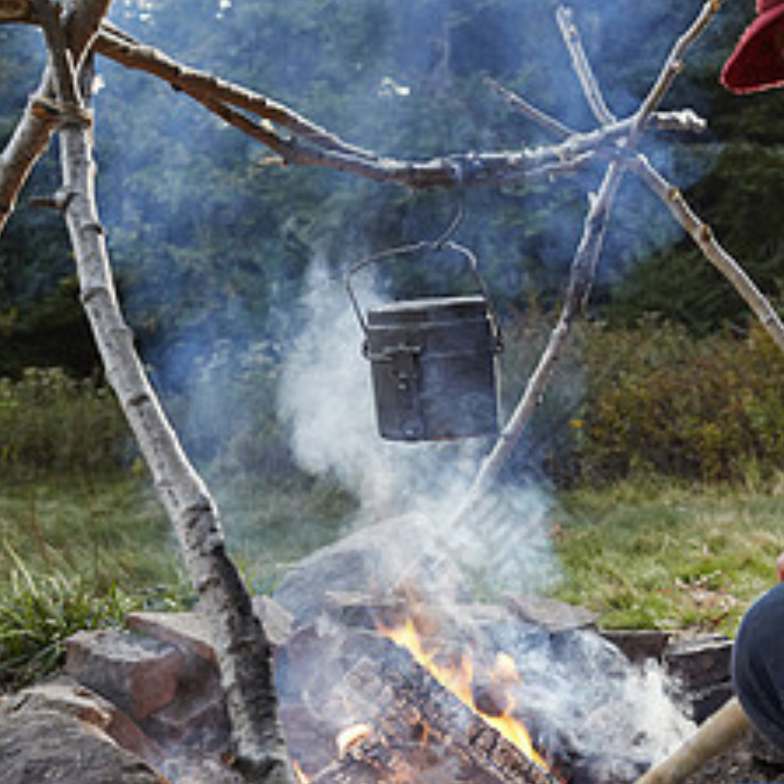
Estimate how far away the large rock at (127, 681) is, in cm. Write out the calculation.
Edges: (65, 652), (181, 692)
Actual size ~ 29.7 cm
Size in the image = sqrt((181 - 65)**2 + (692 - 652)**2) = 123 px
Focal length ~ 1360 px
Distance from the camera = focal length * actual size / size in the image = 1360 * 29.7 / 123 = 328.4 cm
